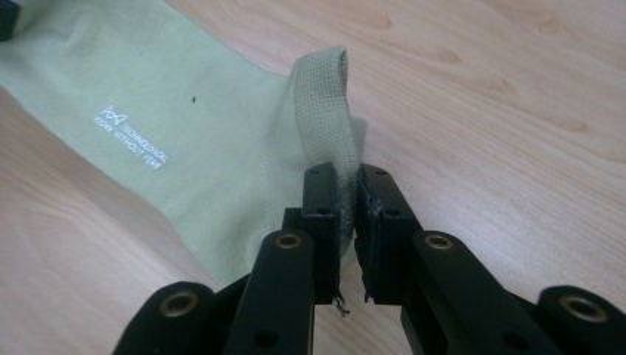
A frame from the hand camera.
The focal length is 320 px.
more distant: the spot at (239, 201) or the spot at (186, 295):
spot at (239, 201)
the spot at (549, 225) distance to camera (cm):
17.4
measured depth of the spot at (27, 253) (cm):
16.7
